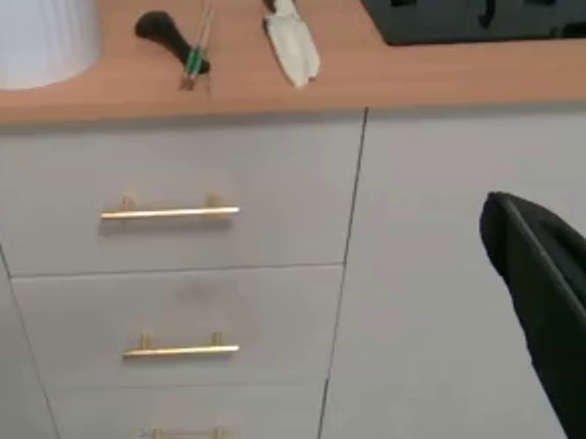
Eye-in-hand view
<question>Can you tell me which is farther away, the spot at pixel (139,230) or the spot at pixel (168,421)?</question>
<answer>spot at pixel (168,421)</answer>
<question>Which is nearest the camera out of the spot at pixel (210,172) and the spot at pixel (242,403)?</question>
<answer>spot at pixel (210,172)</answer>
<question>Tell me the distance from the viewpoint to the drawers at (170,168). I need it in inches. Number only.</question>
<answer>26.0</answer>
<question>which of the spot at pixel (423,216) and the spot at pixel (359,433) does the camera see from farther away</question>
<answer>spot at pixel (359,433)</answer>
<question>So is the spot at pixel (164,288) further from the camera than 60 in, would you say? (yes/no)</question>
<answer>no</answer>
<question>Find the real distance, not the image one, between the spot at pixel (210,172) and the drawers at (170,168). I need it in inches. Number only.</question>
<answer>1.6</answer>
